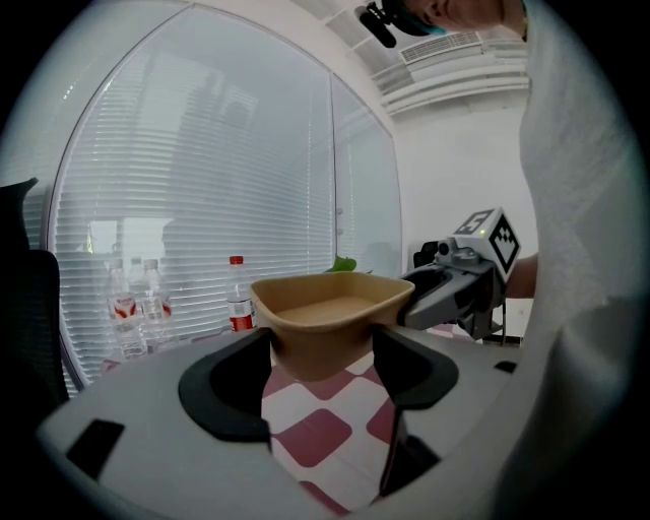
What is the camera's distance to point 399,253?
144.1 cm

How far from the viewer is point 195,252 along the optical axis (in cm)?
36.4

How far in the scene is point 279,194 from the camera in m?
0.551

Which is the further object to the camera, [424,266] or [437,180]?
[437,180]

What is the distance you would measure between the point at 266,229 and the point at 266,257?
0.102 m

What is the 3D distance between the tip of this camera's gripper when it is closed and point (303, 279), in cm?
5.6

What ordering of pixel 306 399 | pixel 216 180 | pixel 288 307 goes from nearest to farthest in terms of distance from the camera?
pixel 288 307, pixel 306 399, pixel 216 180

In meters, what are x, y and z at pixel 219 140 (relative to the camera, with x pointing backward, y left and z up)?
(-0.373, 0.341, 0.389)

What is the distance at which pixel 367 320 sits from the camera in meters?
0.089

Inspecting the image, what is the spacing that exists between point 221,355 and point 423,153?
2.158 meters

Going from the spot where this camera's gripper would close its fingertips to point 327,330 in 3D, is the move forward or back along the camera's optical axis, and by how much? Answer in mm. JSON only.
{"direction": "back", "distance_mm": 35}

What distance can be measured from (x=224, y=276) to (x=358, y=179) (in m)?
0.910

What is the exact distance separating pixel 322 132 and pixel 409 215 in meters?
1.306

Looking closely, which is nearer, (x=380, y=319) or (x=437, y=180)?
(x=380, y=319)

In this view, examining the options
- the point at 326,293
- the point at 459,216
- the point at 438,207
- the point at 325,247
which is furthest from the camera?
the point at 438,207

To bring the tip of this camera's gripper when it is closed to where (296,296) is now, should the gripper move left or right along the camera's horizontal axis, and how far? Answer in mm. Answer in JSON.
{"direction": "left", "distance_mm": 34}

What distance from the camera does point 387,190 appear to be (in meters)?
1.225

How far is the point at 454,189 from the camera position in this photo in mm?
1213

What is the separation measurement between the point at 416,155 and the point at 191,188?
2.065 meters

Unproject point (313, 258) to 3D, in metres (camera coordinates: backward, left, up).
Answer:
(-0.675, 0.045, -0.001)

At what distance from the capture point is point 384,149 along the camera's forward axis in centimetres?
122.2

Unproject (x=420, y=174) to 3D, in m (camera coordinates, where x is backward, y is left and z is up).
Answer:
(-1.416, -1.090, 0.943)

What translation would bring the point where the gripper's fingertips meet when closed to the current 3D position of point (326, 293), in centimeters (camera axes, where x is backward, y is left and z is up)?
(-4.9, 0.5, 1.7)

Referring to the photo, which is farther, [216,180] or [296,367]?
[216,180]

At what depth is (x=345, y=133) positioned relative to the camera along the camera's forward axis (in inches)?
32.31

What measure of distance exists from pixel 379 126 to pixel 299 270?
5.270 feet

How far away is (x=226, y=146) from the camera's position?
1.291 feet
